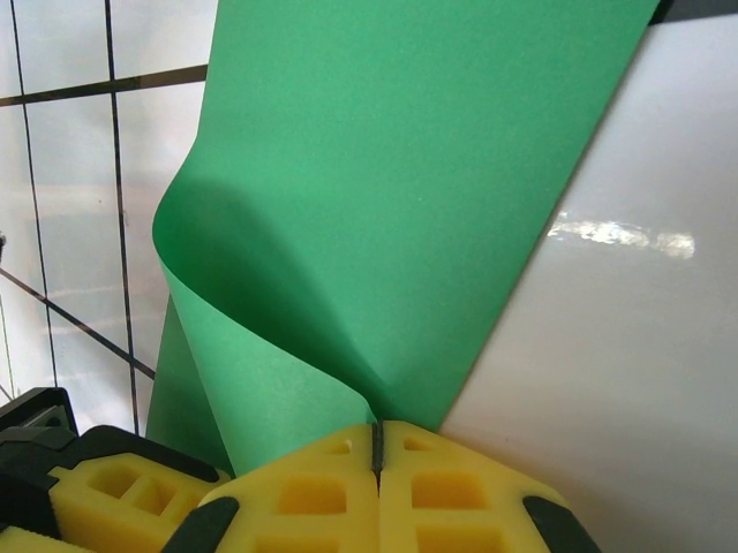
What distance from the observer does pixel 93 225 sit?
18.0cm

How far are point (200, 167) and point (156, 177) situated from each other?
0.036 metres

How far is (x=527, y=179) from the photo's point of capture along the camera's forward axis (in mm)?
69

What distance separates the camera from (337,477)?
70 millimetres

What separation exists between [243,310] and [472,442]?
0.062 m

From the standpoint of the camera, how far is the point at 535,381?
74 millimetres

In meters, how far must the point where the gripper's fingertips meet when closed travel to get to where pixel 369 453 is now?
0.018

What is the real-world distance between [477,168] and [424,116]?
0.044ft

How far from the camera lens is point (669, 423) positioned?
0.204ft

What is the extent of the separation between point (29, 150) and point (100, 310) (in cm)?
9.6

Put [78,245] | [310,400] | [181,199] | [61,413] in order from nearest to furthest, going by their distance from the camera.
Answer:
1. [310,400]
2. [181,199]
3. [61,413]
4. [78,245]

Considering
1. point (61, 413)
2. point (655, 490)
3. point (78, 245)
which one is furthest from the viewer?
point (78, 245)

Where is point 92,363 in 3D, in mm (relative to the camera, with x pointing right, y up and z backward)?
(-126, -37, -206)

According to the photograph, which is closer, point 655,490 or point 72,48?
point 655,490

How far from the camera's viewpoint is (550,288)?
0.070 metres

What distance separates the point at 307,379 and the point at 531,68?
2.69 inches

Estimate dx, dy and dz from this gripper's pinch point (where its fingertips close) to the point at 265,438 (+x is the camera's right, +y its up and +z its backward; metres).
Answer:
(-0.025, -0.001, -0.010)

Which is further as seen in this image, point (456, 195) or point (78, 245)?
point (78, 245)

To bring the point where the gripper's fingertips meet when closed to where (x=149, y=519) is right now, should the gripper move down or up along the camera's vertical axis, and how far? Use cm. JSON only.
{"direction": "down", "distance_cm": 2.3}

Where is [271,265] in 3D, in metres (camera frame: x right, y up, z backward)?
(-0.022, 0.004, -0.104)

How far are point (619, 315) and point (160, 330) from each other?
5.58 inches

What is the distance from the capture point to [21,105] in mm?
216

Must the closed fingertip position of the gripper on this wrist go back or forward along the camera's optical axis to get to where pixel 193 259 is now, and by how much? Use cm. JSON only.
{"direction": "forward", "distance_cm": 2.5}

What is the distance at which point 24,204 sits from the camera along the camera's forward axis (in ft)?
0.778

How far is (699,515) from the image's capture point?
62 mm

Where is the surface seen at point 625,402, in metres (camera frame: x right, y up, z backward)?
(0.037, -0.018, -0.065)

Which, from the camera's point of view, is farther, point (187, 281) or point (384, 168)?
point (187, 281)
